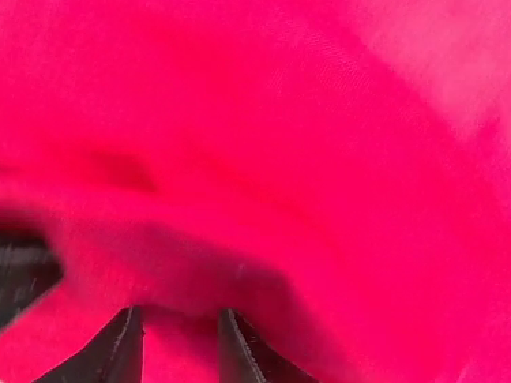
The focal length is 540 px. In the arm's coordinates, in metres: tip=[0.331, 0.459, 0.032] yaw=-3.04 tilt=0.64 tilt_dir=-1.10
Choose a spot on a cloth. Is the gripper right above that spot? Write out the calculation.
Cloth: pixel (319, 127)
Going straight down, the gripper lands at: (198, 291)
Error right in the image ≈ 0.033 m
Error up in the image ≈ 0.051 m
Image right, in the arm's axes = (cos(yaw), sin(yaw)) = (cos(-3.04), sin(-3.04)) = (-0.995, -0.101)
Image up, in the arm's axes = (-sin(yaw), cos(yaw)) = (0.101, -0.995)
Move = error right × image right + error up × image up = 0.033 × (-0.995, -0.101) + 0.051 × (0.101, -0.995) = (-0.028, -0.054) m
New position = tip + move = (0.331, 0.459) + (-0.028, -0.054) = (0.303, 0.405) m
Length of the move = √((-0.028)² + (-0.054)²) = 0.061 m
Lined up (within 0.02 m)? 0.061 ≥ 0.02, so no
